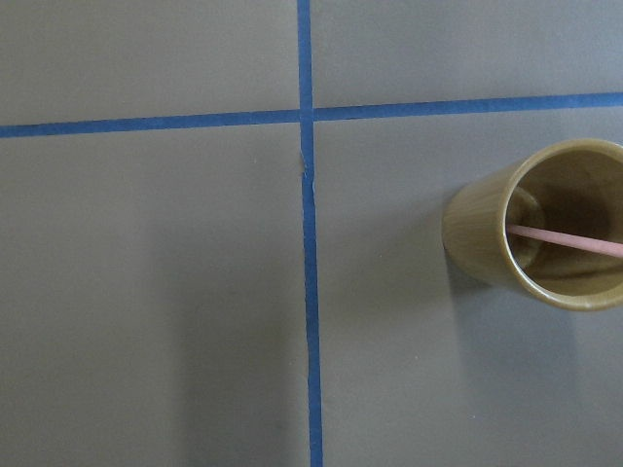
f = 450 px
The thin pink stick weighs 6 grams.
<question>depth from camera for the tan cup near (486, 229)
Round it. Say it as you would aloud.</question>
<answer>Twenty-four centimetres.</answer>
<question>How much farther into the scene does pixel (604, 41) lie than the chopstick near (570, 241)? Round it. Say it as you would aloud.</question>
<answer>Nine centimetres.</answer>
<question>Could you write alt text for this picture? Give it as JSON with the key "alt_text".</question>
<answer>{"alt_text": "A tan cup holding a thin pink stick, on a grey surface marked with crossing lines of blue tape."}</answer>
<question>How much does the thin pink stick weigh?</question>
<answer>The thin pink stick weighs 6 grams.</answer>
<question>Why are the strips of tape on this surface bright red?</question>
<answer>The strips of tape are actually blue, not red.</answer>
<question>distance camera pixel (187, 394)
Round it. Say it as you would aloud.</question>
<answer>Thirty-six centimetres.</answer>
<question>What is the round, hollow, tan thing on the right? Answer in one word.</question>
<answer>Cup</answer>
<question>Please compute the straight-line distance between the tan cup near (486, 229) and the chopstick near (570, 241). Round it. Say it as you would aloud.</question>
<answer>Five centimetres.</answer>
